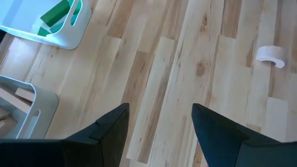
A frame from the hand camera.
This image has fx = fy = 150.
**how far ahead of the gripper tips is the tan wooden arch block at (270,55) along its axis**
22.9 cm

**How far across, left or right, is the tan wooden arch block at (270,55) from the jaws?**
Right by 25.1 cm

